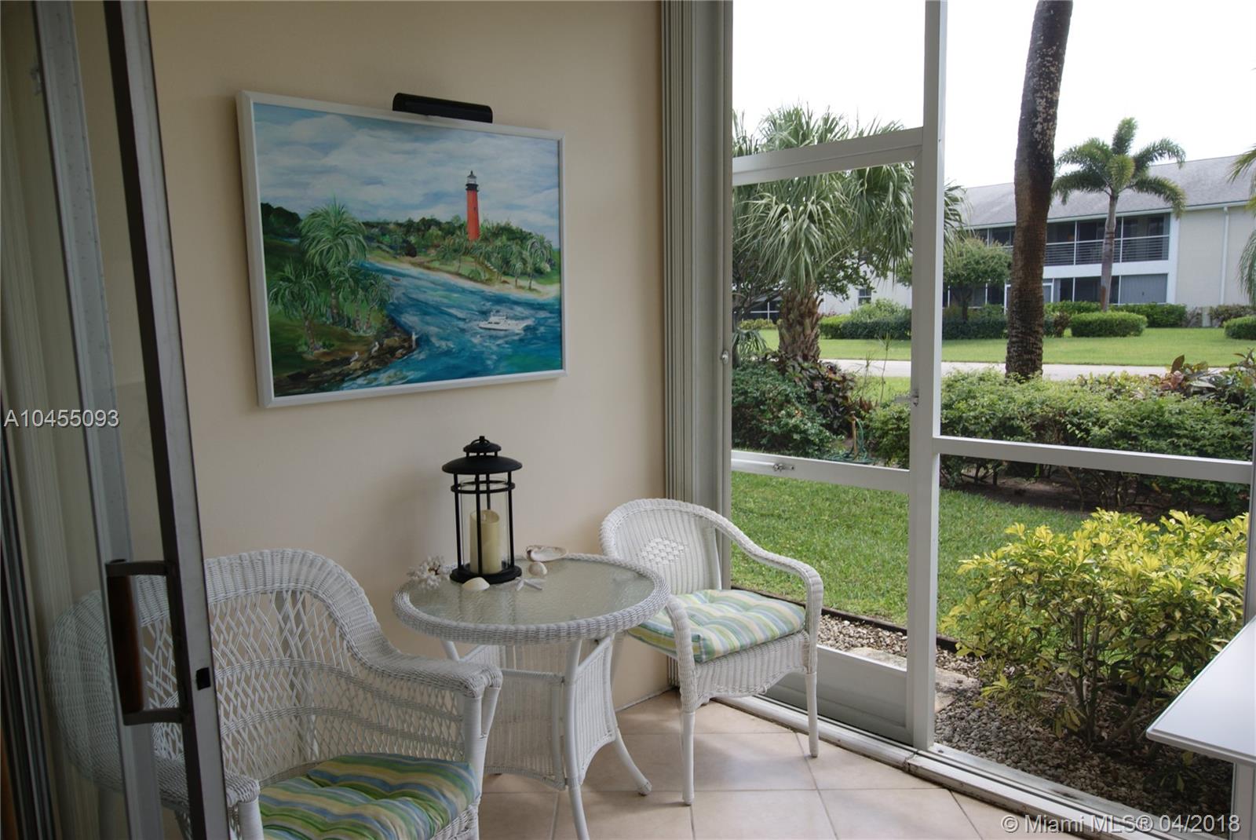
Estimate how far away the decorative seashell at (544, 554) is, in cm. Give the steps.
Opposite edges: (525, 552), (566, 554)
Real size: about 13.0 cm
Size in the image = sqrt((566 - 525)^2 + (554 - 552)^2) = 41 px
Focal length: about 870 px
Distance from the camera = focal length * real size / size in the image = 870 * 13.0 / 41 = 275.9 cm
